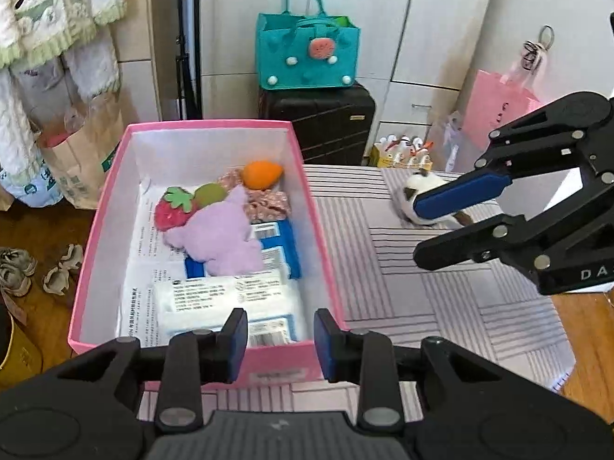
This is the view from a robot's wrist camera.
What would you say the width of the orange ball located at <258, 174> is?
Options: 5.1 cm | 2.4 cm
5.1 cm
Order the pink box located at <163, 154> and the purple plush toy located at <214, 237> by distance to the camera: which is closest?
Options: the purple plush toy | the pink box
the purple plush toy
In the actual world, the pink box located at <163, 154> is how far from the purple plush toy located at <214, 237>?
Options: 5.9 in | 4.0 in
5.9 in
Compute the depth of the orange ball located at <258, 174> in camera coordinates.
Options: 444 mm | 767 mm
444 mm
